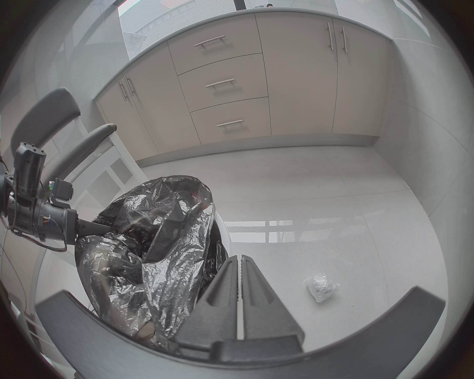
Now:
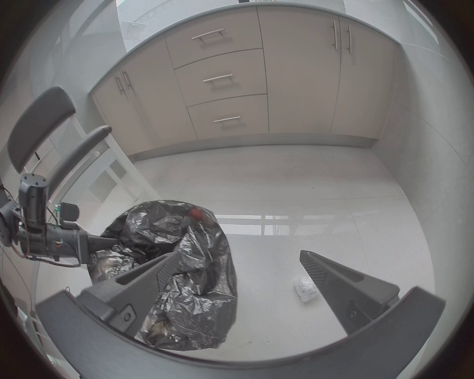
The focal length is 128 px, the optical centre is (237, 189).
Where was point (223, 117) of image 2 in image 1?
[225, 121]
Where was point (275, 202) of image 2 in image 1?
[281, 202]
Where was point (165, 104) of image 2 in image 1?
[168, 110]
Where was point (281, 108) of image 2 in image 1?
[282, 110]
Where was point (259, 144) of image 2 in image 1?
[261, 148]
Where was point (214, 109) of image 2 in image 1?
[217, 113]
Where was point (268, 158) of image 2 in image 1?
[272, 160]
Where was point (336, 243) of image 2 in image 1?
[346, 239]
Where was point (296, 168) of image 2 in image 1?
[301, 169]
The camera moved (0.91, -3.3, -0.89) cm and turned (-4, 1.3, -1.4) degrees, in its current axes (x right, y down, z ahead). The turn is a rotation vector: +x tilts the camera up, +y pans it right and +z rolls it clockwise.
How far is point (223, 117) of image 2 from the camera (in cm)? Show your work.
Match in image 1: (225, 121)
Lens distortion: too large to triangulate
Estimated depth ≈ 66.7 cm
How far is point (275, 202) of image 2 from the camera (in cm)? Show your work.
Match in image 1: (281, 202)
Lens distortion: small
Corrected for the turn = (281, 202) rotated by (4, -1.3, 1.4) degrees = (277, 194)
Parallax in y = 194 - 202 = -8 px, too small to triangulate
Estimated depth ≈ 51.8 cm
